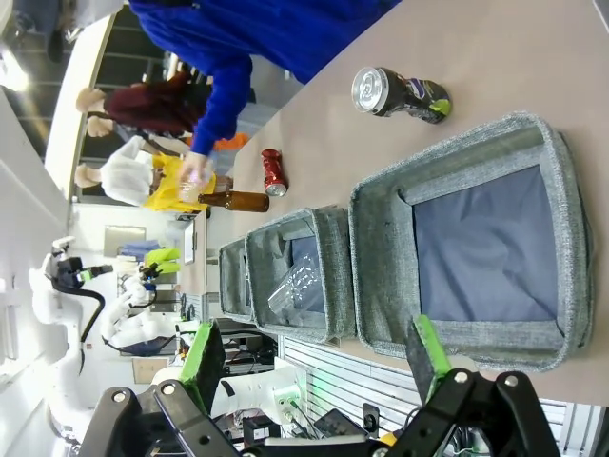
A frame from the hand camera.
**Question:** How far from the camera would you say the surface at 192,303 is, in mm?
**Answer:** Around 2654 mm.

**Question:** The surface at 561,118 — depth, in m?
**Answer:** Around 0.271 m.

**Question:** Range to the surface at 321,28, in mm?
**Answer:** Around 640 mm.

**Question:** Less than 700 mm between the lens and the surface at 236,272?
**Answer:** Nope.

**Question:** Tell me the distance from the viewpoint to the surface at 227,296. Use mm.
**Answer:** Around 1059 mm.

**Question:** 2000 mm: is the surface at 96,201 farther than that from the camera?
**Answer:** Yep.

